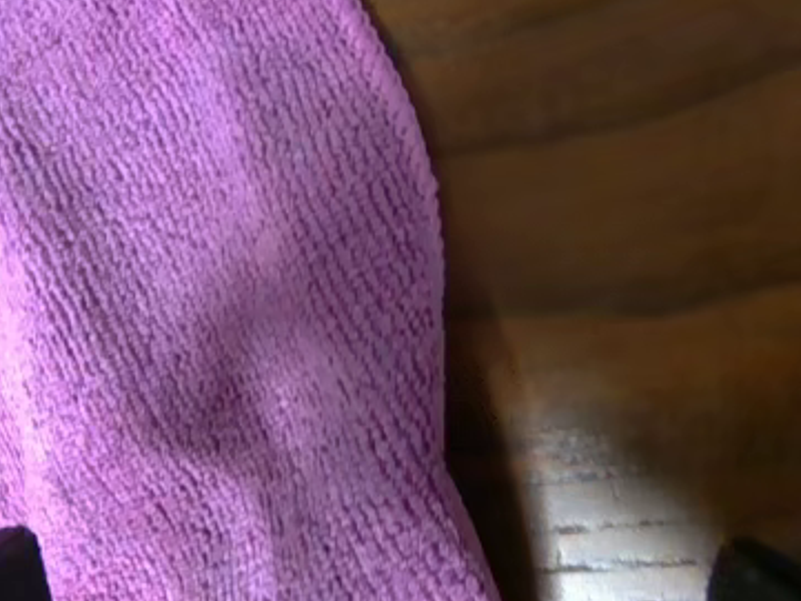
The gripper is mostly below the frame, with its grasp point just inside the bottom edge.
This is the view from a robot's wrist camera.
Input: For the next grasp on the purple cloth @ x=56, y=293, shift left or shift right? Tell me briefly.
Output: Going by the photo, left.
Input: what's the forward distance to the purple cloth @ x=56, y=293 from the fingertips along the gripper's pointing direction
(Unit: cm) No need to be exact. Answer in a sentence.
Output: I'd say 4 centimetres.
